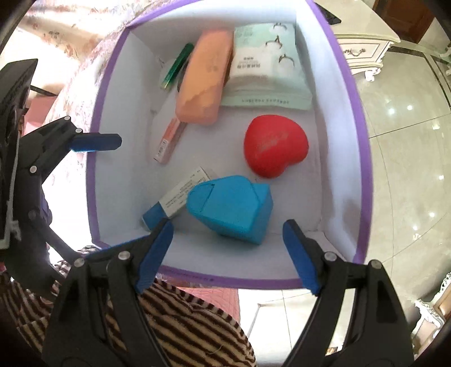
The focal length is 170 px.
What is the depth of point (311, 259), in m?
0.071
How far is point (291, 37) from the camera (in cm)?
15.8
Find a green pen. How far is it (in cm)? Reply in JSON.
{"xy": [176, 66], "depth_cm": 22.9}
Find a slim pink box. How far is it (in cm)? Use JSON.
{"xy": [169, 140], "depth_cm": 23.1}
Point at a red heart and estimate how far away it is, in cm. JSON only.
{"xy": [275, 150], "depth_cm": 16.2}
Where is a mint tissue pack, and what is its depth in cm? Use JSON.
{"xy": [265, 68], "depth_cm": 16.6}
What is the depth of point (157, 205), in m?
0.233
